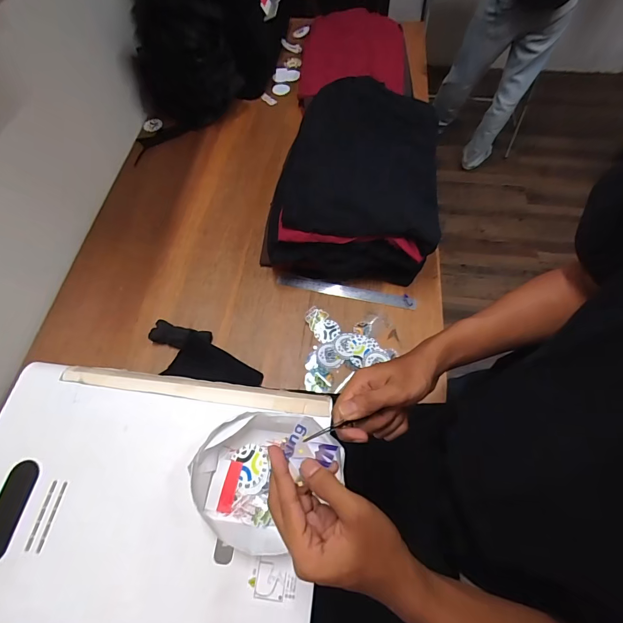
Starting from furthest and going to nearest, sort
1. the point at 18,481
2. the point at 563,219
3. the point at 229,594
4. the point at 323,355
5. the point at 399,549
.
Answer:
the point at 563,219
the point at 323,355
the point at 18,481
the point at 229,594
the point at 399,549

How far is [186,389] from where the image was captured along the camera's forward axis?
578 millimetres

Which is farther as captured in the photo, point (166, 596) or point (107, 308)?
point (107, 308)

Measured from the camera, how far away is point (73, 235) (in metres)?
0.907

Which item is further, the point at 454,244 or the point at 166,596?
the point at 454,244

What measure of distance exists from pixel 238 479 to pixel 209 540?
0.256 feet

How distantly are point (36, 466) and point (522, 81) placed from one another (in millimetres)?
2177

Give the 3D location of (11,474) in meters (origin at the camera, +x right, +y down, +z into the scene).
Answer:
(-0.425, 0.230, 0.534)

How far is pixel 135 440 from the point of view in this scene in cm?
54.7

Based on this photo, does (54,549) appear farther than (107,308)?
No

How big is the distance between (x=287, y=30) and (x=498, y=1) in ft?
2.901

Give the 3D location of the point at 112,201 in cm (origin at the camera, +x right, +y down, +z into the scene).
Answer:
(-52.3, -29.6, 95.7)

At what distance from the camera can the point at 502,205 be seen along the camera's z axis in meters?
1.930

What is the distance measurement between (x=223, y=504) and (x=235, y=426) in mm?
103

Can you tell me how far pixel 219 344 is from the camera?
0.789 metres

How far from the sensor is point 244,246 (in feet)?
2.935

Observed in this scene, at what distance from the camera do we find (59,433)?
1.810 feet

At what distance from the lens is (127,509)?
1.663ft

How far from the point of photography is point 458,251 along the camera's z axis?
5.868ft

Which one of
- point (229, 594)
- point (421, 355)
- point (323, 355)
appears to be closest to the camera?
point (421, 355)

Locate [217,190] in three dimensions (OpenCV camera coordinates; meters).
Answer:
(-0.251, -0.332, 0.968)

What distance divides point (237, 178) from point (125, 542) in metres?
0.842
